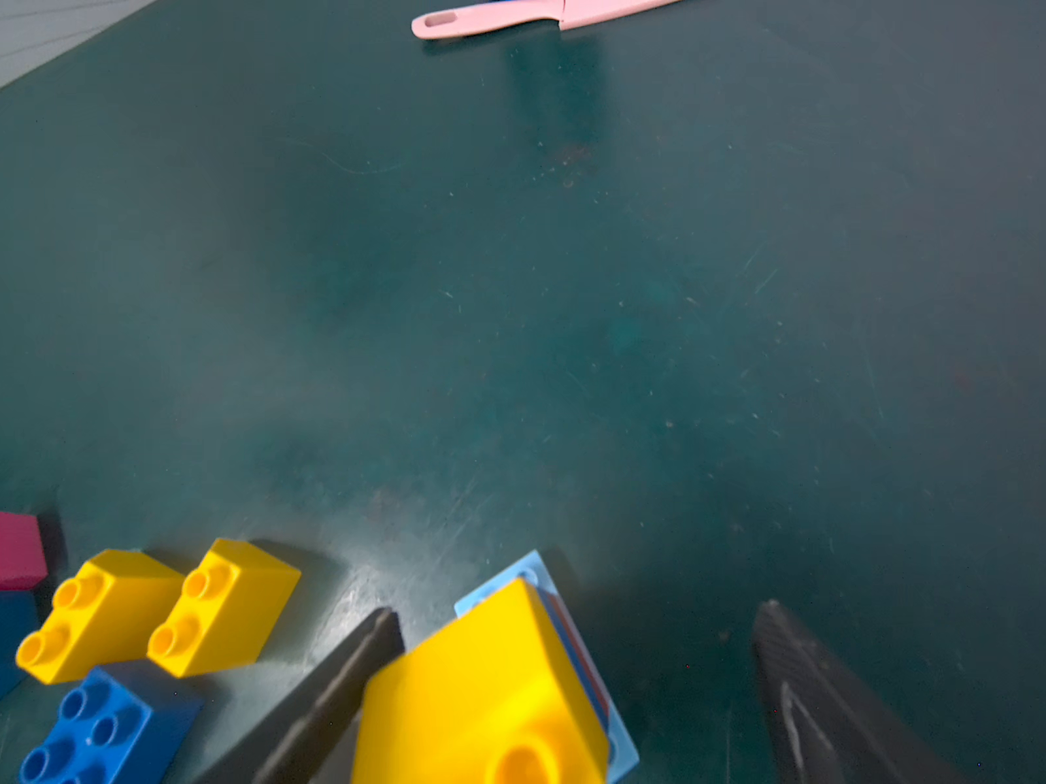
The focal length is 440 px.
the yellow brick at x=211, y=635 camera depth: 6 inches
